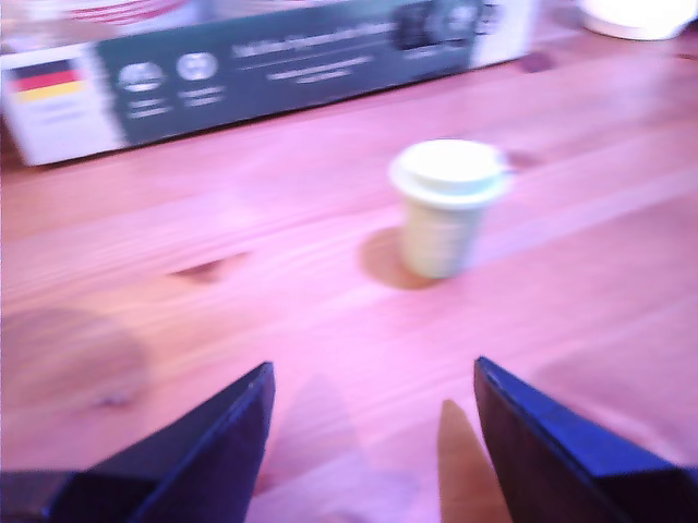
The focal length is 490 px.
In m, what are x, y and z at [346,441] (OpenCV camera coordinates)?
(0.000, 0.049, 0.134)

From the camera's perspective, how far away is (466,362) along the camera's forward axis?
0.15 metres

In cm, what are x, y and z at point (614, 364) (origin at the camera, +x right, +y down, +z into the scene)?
(8.2, 3.2, 15.3)

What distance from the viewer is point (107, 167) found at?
24.1 centimetres

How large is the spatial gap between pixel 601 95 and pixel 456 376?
23.6 cm

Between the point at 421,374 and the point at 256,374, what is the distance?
54 millimetres

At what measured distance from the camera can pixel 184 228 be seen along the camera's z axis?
206 mm

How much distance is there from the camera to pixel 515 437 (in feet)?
0.34

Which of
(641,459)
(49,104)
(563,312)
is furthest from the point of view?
(49,104)

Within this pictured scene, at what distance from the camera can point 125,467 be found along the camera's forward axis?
0.08 m

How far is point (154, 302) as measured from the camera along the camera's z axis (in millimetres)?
174

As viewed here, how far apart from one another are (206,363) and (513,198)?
14.7 cm

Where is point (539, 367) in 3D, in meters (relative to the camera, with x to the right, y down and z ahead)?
(0.059, 0.033, 0.152)

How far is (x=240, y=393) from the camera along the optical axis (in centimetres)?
11.1

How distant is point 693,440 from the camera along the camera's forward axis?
0.13 metres

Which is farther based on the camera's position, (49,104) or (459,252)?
(49,104)

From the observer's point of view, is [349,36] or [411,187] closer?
[411,187]

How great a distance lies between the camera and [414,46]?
294mm

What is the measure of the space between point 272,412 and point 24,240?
139 millimetres

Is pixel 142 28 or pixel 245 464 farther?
pixel 142 28

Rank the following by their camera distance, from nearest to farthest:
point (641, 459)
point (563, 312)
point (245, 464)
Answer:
1. point (641, 459)
2. point (245, 464)
3. point (563, 312)

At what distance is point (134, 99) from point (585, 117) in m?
0.24

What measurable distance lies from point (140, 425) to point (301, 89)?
19.9 cm
